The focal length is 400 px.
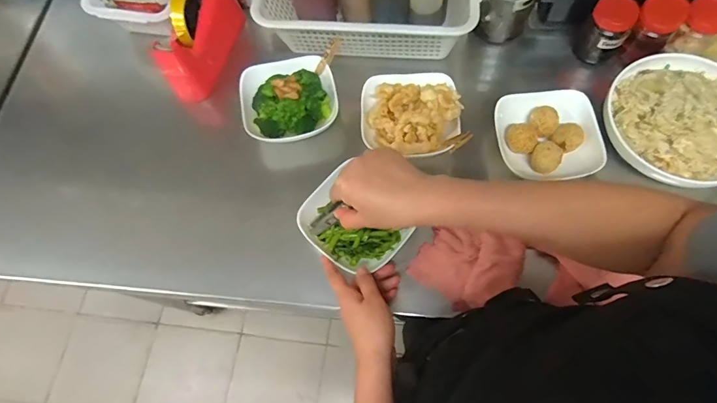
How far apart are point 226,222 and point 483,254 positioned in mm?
695

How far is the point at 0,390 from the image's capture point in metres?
1.464

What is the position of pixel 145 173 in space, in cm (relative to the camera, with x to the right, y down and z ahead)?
(-47.2, -6.1, 92.1)

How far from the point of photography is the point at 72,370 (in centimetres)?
139.7

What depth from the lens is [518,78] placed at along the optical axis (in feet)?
2.513

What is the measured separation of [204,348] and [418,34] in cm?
114.5

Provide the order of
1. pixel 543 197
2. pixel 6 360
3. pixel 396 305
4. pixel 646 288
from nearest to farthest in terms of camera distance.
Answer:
pixel 646 288 < pixel 543 197 < pixel 396 305 < pixel 6 360

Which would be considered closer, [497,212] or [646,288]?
[646,288]

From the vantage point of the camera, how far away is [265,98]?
642 millimetres

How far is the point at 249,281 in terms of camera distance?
3.342 feet

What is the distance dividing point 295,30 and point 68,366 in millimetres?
1433

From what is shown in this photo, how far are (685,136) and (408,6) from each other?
17.54 inches

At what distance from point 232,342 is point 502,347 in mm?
1178

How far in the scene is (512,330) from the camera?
0.311 metres

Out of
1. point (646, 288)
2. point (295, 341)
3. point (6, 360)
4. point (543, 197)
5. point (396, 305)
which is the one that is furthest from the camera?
point (6, 360)

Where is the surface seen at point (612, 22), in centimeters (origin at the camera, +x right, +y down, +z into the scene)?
(38.7, -27.1, 59.2)

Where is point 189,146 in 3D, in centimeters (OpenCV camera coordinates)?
(-39.3, -12.7, 96.8)

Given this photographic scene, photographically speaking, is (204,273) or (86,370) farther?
(86,370)

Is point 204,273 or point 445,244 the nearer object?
point 445,244

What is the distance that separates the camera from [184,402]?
1245 millimetres

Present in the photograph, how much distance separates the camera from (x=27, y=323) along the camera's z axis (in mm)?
1615

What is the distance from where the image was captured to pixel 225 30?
714 mm

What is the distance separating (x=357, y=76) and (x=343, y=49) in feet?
0.181
